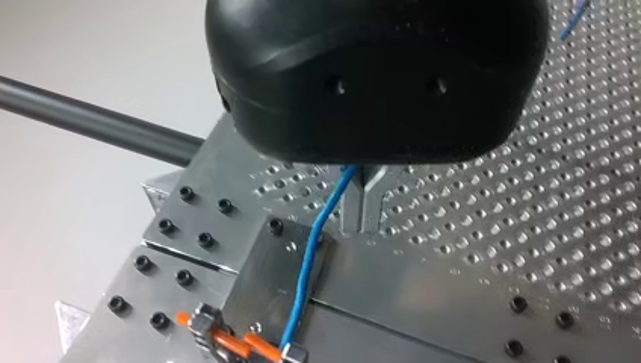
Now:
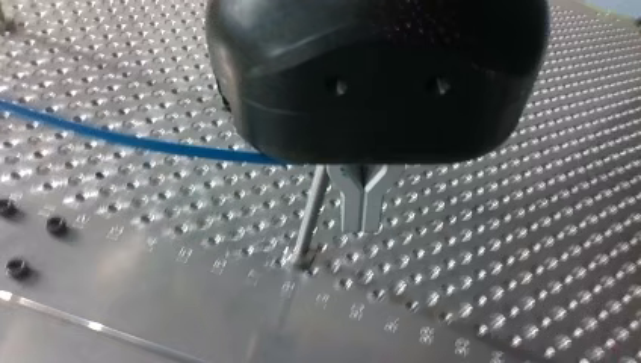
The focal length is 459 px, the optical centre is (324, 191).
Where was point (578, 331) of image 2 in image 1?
out of view
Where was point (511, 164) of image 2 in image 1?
out of view
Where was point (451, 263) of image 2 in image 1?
out of view
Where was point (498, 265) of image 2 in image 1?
out of view
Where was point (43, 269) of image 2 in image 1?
[575, 361]
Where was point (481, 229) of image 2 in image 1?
out of view
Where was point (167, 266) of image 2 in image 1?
out of view
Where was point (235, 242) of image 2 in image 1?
out of view
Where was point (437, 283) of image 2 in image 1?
out of view
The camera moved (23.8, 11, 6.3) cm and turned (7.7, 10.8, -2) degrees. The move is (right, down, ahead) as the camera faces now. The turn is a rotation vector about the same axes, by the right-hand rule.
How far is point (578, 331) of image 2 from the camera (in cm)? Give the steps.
Same point in image 1: out of view, so can't triangulate
Depth by eye ≈ 27.6 cm
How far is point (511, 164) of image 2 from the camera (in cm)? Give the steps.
Same point in image 1: out of view, so can't triangulate
Depth by eye ≈ 38.2 cm
